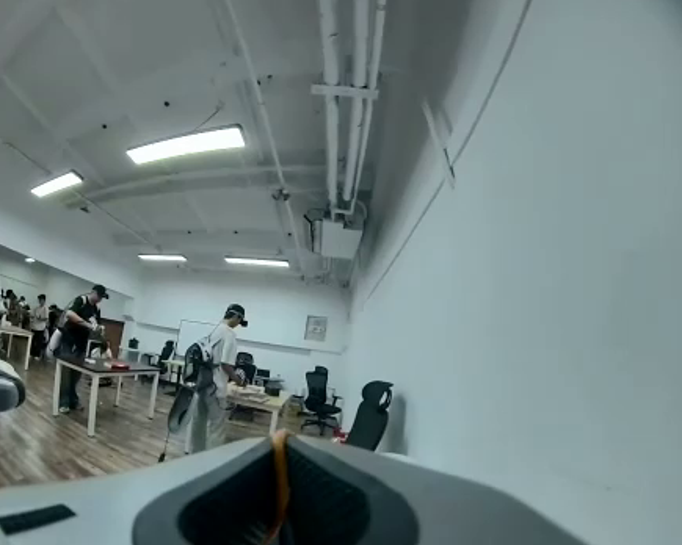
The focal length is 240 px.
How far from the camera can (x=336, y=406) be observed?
3.795 metres

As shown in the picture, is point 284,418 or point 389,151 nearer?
point 389,151

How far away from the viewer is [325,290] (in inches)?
198.74

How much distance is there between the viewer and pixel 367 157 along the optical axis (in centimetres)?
266.0

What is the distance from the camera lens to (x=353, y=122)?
1.524 metres

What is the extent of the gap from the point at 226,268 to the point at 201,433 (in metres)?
3.810

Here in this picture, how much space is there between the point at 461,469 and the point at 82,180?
3.864m

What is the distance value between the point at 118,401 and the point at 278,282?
375.7 cm

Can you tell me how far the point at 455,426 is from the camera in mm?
716

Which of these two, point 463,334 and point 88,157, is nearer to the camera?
point 463,334

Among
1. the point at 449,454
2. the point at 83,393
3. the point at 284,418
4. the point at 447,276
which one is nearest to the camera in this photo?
the point at 449,454

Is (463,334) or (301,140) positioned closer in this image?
(463,334)

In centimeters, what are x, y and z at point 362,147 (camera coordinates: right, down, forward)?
(18.8, -92.3, 174.4)

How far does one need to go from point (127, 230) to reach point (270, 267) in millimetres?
3074

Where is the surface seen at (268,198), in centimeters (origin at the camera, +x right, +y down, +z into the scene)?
(-101.6, -112.6, 336.7)

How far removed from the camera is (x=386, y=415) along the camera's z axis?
3.565 feet

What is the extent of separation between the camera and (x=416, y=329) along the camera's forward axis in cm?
133.5

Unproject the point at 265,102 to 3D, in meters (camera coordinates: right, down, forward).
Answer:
(-0.660, -1.771, 2.143)

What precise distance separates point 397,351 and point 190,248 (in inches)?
174.73

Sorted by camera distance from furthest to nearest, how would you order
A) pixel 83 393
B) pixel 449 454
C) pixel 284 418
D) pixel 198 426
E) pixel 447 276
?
pixel 284 418
pixel 83 393
pixel 198 426
pixel 447 276
pixel 449 454

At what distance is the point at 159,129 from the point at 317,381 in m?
4.473

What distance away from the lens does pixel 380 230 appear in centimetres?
285.5

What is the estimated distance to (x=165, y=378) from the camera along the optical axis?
4.178 metres
